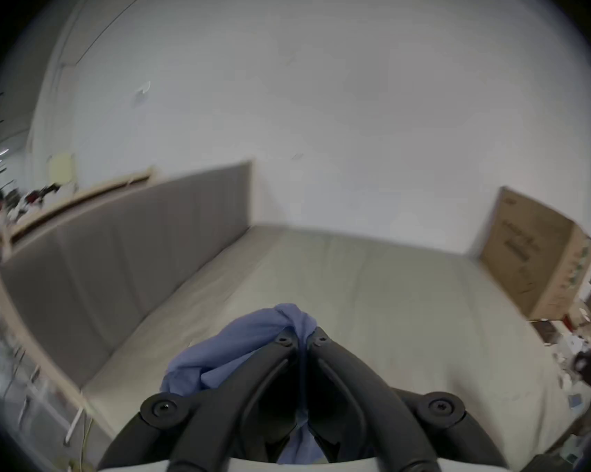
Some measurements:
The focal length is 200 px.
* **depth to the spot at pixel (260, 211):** 118.5 cm
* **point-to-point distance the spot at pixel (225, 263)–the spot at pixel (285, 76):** 100.7 cm
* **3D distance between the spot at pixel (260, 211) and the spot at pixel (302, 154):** 42.2 cm
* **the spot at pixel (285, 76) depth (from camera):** 84.8 cm
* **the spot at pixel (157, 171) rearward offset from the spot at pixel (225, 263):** 45.0 cm
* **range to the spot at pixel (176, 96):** 99.2 cm
